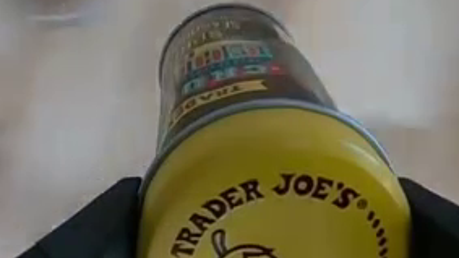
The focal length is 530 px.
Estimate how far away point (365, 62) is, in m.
0.278
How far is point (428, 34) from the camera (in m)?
0.281
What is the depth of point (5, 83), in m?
0.244
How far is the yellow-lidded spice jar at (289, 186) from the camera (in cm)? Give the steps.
Real size ~ 4.3 cm
Edges: (144, 178), (403, 193)
Size in pixels = sqrt((403 - 144)**2 + (193 - 178)**2) = 259 px
Depth = focal length * real size / size in pixels = 530 * 4.3 / 259 = 8.8 cm
